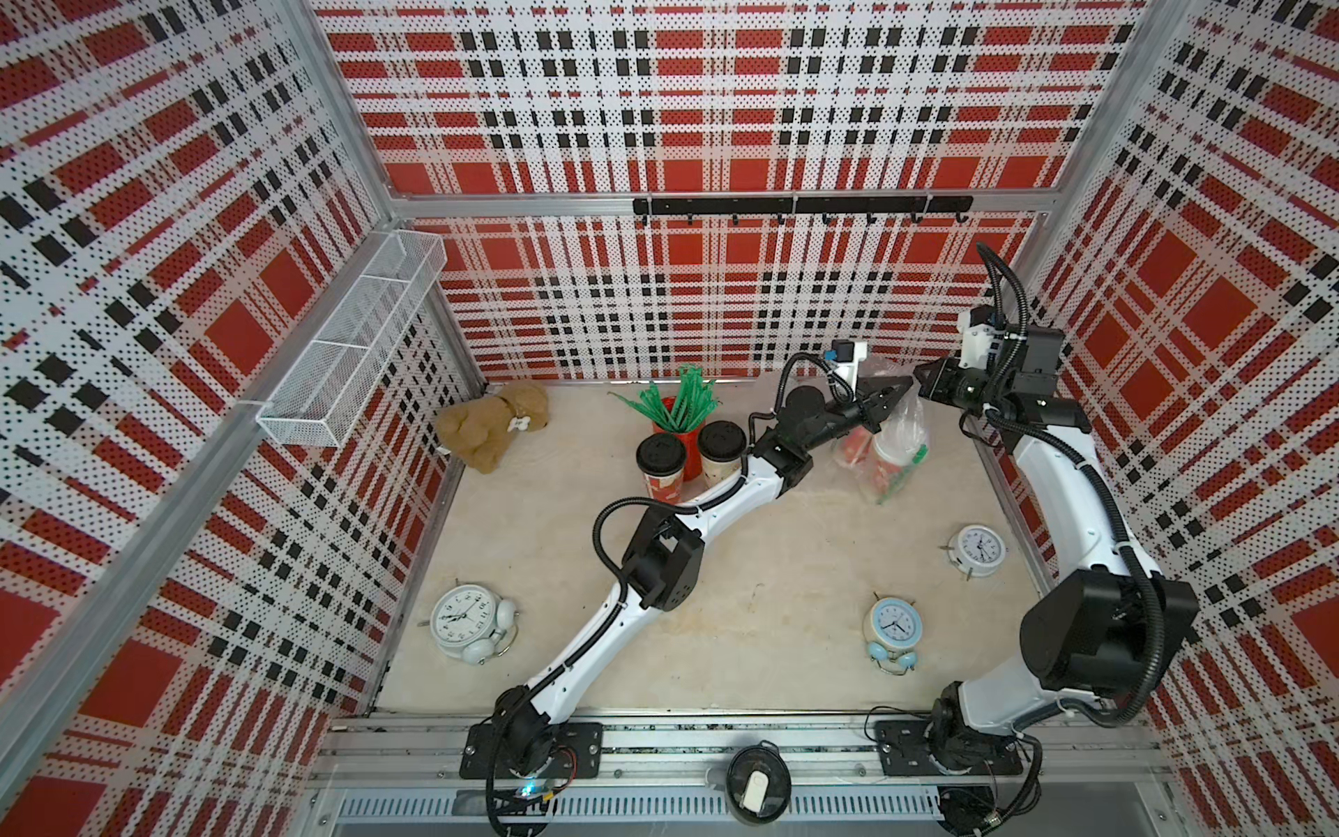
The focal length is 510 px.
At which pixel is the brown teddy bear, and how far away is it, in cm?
(480, 431), 99.3 cm
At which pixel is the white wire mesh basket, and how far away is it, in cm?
(327, 390), 70.8 cm
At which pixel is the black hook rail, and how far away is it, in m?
(724, 205), 0.896 m
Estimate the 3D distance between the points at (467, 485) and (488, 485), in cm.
4.6
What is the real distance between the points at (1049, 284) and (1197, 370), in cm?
34.8
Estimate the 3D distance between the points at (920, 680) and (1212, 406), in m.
0.56
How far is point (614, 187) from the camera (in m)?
0.91
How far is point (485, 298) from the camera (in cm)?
108.6
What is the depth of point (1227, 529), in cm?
64.7
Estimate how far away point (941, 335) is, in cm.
117.1
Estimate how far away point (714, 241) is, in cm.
99.5
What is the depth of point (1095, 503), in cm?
48.8
